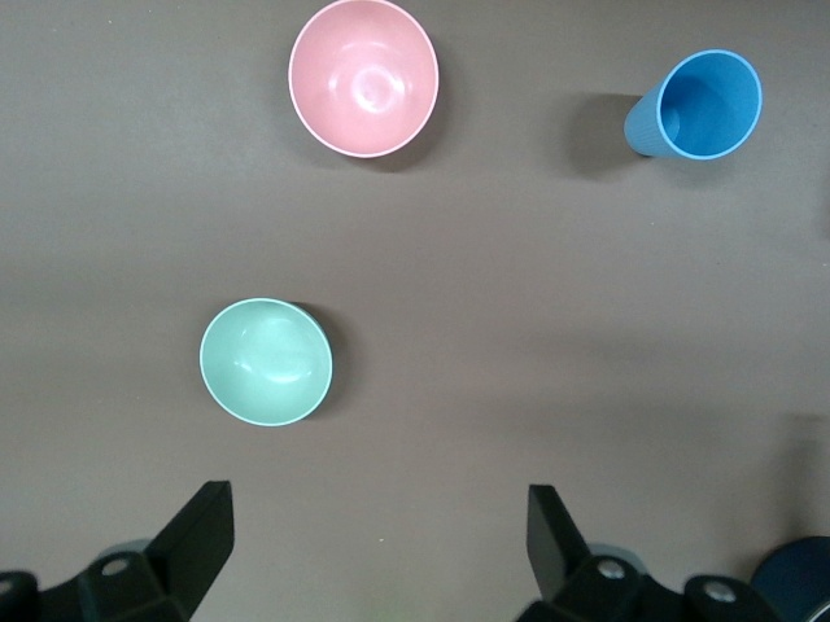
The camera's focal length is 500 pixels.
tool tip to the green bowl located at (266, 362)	0.42 meters.
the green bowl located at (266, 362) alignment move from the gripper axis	Left: 0.15 meters and down: 0.04 meters.
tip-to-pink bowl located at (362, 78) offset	Left: 0.04 meters, up: 0.25 meters and forward: 0.36 meters.
